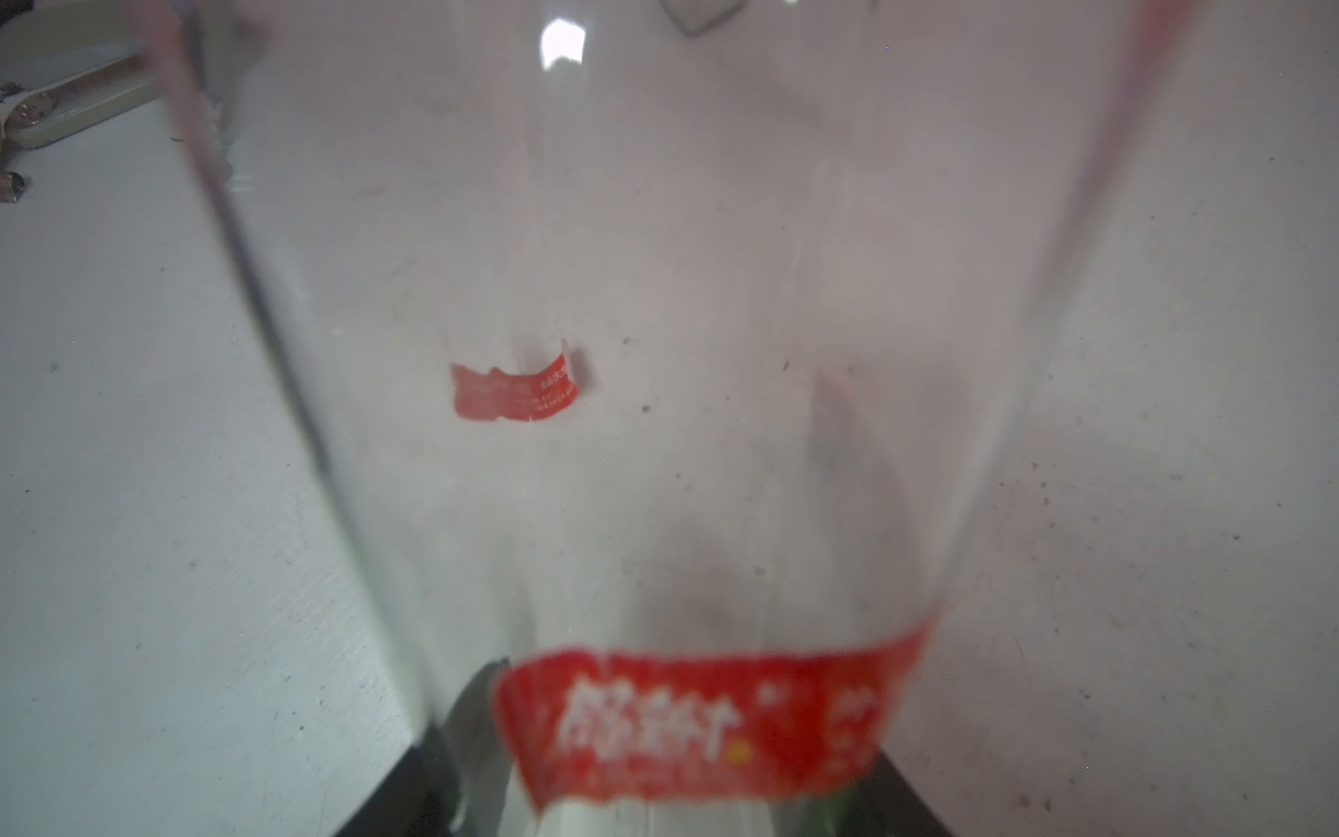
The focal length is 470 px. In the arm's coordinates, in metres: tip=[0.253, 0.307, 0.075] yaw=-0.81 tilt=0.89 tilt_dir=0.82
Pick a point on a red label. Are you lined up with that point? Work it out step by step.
Red label: pixel (518, 402)
Where the gripper would land if lowered straight down: (663, 670)
Error right in the picture ~ -0.054 m
Error up in the picture ~ 0.084 m
Picture right, in the arm's axes = (cos(yaw), sin(yaw)) = (cos(-0.81), sin(-0.81)) = (0.689, -0.724)
Picture up, in the arm's axes = (-sin(yaw), cos(yaw)) = (0.724, 0.689)
Move = error right * picture right + error up * picture up = -0.054 * (0.689, -0.724) + 0.084 * (0.724, 0.689) = (0.024, 0.097) m
Target = tip + move = (0.253, 0.307) + (0.024, 0.097) = (0.277, 0.404) m
Distance to move = sqrt(0.024**2 + 0.097**2) = 0.100 m
Lined up (within 0.02 m)? 0.100 >= 0.02, so no
